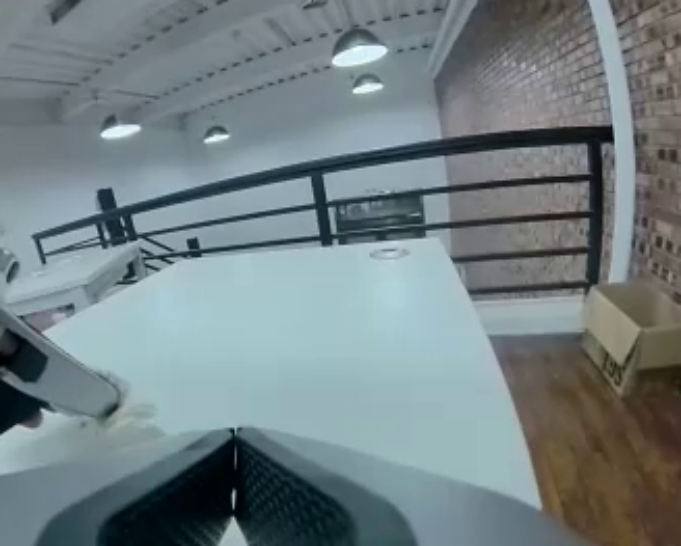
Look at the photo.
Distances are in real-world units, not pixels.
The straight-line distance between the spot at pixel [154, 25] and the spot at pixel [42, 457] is 410cm.
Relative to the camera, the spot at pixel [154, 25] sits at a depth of 250cm.
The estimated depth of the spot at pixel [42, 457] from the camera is 14cm.
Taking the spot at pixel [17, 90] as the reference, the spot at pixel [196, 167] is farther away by 375cm.
